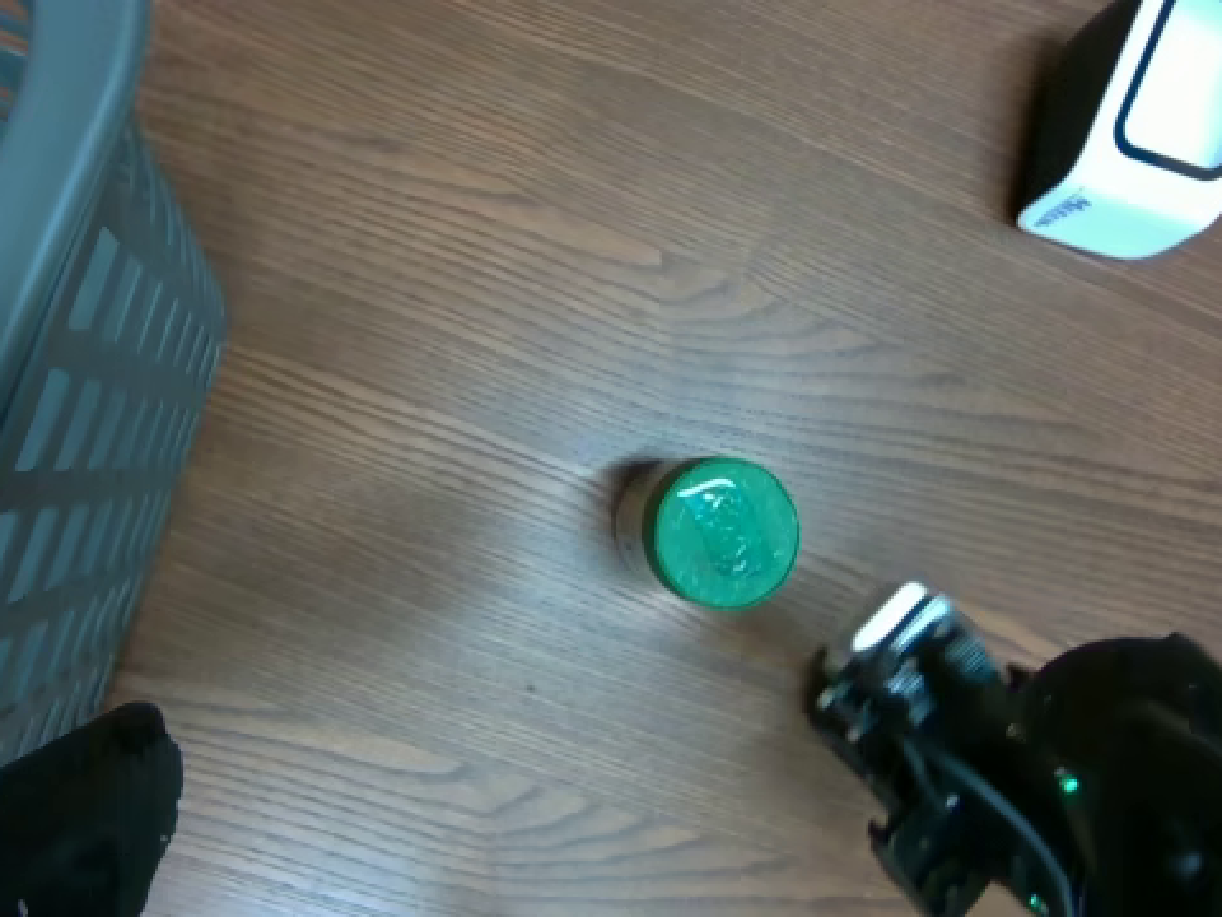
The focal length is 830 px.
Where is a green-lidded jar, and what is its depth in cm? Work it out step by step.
Location: (706, 508)
Opposite edges: (706, 459), (706, 604)
Apparent size = 604 - 459 = 145 px
Physical size ~ 6.2 cm
Distance from the camera = focal length * physical size / apparent size = 830 * 6.2 / 145 = 35.5 cm
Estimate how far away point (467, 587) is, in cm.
41.9
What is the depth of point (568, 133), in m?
0.435
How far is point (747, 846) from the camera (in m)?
0.438
